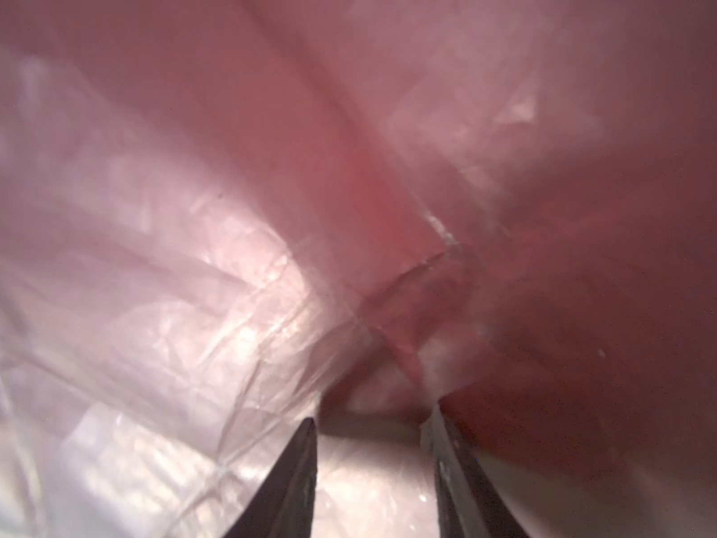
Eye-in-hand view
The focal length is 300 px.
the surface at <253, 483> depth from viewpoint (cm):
12
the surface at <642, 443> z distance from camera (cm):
7
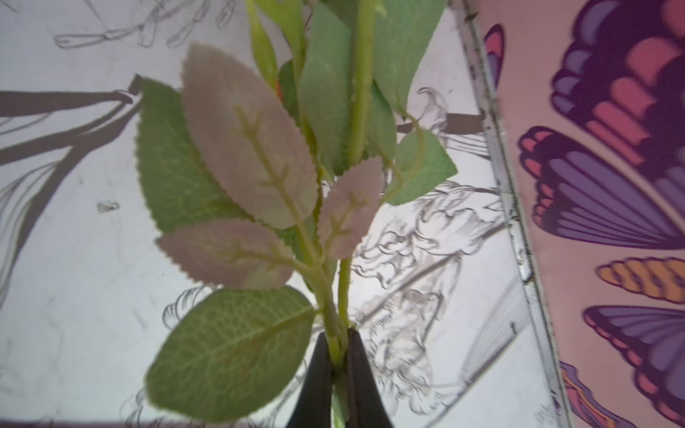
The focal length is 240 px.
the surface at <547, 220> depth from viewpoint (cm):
20
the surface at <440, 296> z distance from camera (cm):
16
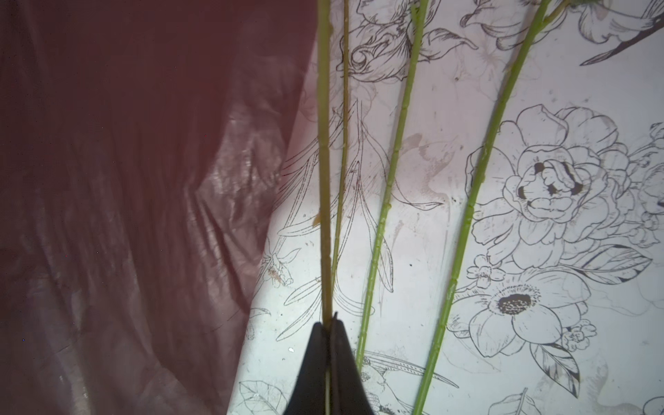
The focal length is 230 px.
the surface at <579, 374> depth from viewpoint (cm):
17
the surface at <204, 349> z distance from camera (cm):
19
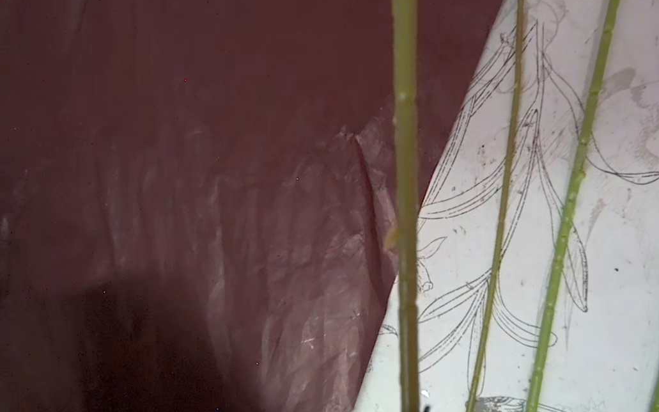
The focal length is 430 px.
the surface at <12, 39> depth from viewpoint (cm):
34
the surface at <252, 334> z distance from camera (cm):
27
